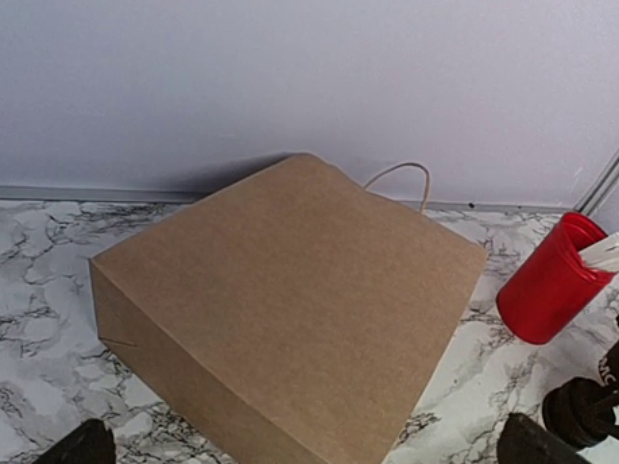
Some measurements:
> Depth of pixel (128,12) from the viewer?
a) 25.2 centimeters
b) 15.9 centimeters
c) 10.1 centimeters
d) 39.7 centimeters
d
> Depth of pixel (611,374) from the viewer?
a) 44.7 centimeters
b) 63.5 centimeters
a
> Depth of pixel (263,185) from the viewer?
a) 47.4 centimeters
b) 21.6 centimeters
a
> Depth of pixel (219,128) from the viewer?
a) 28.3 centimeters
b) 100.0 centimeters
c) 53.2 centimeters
c
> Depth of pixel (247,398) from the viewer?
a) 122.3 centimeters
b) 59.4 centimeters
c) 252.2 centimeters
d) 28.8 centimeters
d
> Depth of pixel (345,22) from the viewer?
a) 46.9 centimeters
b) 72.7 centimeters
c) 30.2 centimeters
a
